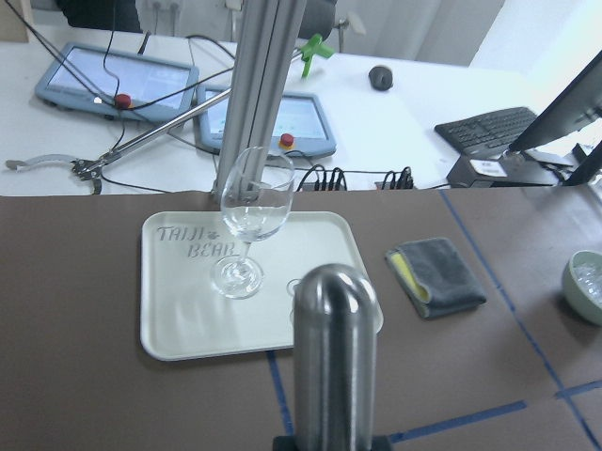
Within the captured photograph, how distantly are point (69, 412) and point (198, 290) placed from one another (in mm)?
192

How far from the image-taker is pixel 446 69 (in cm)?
149.2

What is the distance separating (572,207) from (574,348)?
37.6 centimetres

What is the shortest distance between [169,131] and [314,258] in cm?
47.1

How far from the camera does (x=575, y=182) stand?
3.497 ft

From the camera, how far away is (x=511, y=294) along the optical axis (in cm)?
69.8

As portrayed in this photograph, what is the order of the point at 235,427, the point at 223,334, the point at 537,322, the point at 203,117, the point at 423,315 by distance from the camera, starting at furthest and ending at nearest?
the point at 203,117, the point at 537,322, the point at 423,315, the point at 223,334, the point at 235,427

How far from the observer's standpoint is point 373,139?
1.093m

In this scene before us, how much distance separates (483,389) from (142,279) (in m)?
0.459

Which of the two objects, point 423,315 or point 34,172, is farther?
point 34,172

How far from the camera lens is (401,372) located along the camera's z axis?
1.821 ft

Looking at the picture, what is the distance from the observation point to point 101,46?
1024 mm

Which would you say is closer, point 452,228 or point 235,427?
point 235,427

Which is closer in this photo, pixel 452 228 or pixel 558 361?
pixel 558 361

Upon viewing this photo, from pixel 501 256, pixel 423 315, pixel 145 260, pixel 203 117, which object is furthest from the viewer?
pixel 203 117

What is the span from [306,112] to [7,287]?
0.737 metres

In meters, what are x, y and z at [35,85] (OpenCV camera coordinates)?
(-0.559, -0.299, 0.915)

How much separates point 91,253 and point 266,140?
10.64 inches

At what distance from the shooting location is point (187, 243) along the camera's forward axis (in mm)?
605

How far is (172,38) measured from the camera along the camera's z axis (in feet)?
3.831

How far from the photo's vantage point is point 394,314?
61.5 cm

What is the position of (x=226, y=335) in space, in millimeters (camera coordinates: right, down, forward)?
(-91, 130, 527)

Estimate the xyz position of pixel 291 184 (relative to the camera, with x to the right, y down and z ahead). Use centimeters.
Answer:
(-1.1, -4.6, 46.7)
